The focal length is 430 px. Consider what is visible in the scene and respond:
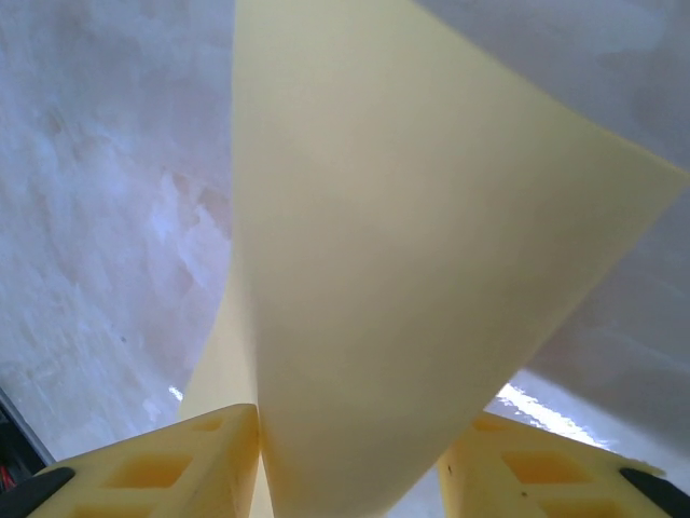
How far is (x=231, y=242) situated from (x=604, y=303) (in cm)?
11.5

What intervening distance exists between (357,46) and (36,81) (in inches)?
7.19

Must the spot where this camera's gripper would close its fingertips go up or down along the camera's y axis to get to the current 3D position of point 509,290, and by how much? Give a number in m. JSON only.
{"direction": "up", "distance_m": 0.029}

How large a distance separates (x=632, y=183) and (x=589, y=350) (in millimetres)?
38

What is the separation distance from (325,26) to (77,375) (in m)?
0.252

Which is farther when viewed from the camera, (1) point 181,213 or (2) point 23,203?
(2) point 23,203

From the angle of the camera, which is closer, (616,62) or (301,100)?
(616,62)

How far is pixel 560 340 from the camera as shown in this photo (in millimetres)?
98

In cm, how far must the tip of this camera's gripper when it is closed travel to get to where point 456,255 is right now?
4.5

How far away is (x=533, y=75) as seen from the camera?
0.291ft

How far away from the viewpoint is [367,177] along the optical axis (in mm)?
107

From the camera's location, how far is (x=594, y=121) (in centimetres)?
8.4

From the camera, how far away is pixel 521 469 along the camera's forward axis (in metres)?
0.070

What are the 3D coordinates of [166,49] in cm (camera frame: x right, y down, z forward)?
(-6.2, -7.5, 14.6)

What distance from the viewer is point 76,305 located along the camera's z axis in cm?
23.4

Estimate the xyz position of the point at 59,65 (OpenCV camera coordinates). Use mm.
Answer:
(-127, -88, 186)

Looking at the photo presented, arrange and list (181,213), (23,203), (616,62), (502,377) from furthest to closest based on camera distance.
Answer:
(23,203) → (181,213) → (502,377) → (616,62)

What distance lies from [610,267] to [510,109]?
0.039 meters

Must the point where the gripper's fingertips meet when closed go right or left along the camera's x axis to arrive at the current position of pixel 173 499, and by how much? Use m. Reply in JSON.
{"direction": "left", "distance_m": 0.024}

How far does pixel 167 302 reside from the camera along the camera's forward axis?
0.183 meters

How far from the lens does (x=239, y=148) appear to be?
0.137 meters

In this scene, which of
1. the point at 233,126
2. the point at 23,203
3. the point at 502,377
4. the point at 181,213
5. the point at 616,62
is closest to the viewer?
the point at 616,62

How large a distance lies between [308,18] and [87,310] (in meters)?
0.196

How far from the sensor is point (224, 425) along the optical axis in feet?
0.256

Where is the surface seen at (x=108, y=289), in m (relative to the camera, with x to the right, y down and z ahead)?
(-0.118, 0.013, 0.209)

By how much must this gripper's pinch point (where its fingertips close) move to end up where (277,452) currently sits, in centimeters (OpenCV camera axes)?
(-1.6, 0.8, 0.4)

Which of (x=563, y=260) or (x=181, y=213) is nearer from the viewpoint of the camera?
(x=563, y=260)
